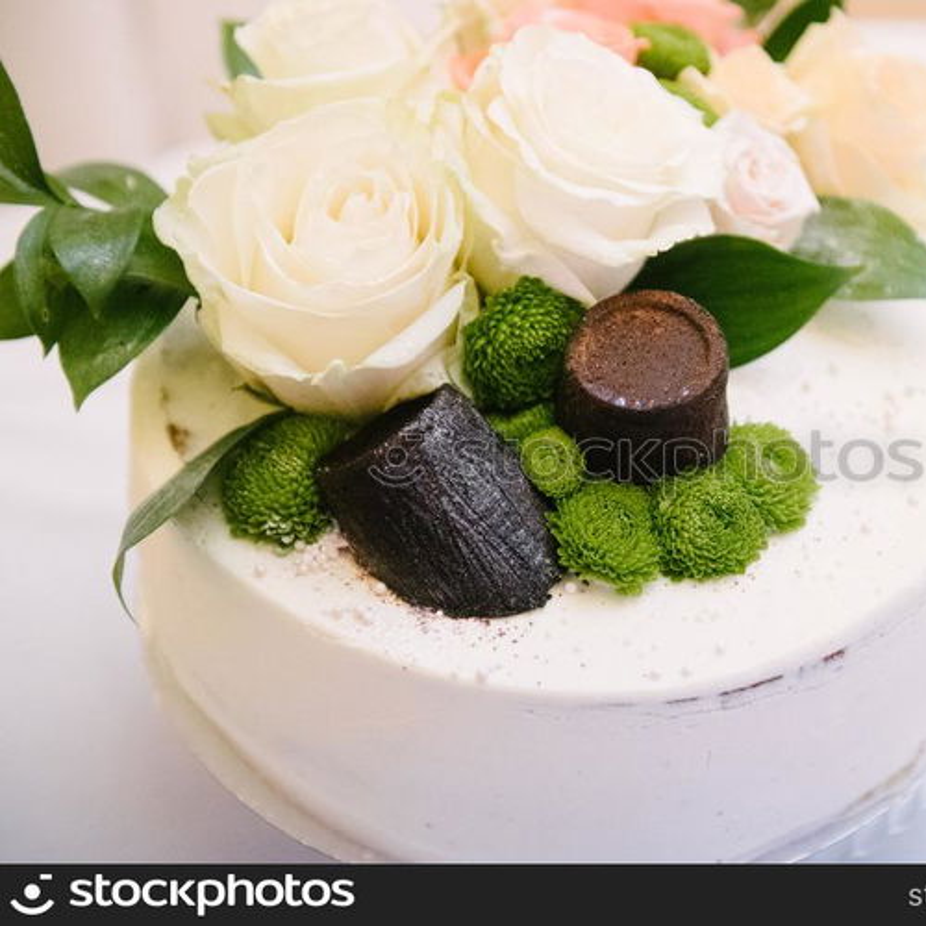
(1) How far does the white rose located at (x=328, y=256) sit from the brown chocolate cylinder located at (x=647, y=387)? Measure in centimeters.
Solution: 7.8 cm
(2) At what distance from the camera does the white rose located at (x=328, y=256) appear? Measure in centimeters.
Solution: 46.4 cm
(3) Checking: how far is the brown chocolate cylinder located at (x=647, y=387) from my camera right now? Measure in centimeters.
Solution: 47.4 cm
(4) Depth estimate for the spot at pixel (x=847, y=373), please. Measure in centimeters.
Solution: 54.2 cm
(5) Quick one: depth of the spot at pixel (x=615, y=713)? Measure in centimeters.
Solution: 46.8 cm
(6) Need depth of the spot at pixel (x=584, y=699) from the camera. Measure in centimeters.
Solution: 46.5 cm
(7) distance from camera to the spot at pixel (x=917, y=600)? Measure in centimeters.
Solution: 49.3 cm
